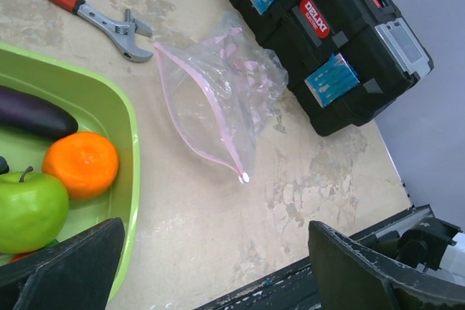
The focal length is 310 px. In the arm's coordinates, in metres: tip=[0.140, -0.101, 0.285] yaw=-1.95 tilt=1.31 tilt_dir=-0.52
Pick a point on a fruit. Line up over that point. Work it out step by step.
Fruit: at (81, 157)
Going straight down, the gripper lands at: (107, 279)
Error right in the picture ≈ -0.059 m
Error up in the picture ≈ 0.121 m
Picture right, in the arm's axes = (cos(yaw), sin(yaw)) = (cos(-1.95), sin(-1.95)) = (-0.370, -0.929)
Picture up, in the arm's axes = (-sin(yaw), cos(yaw)) = (0.929, -0.370)
Move = error right · picture right + error up · picture up = -0.059 · (-0.370, -0.929) + 0.121 · (0.929, -0.370) = (0.134, 0.010) m
Target = tip + move = (0.140, -0.101) + (0.134, 0.010) = (0.274, -0.091) m
Length of the move = √(0.134² + 0.010²) = 0.134 m
Lined up before moving (within 0.02 m)? 0.134 ≥ 0.02, so no
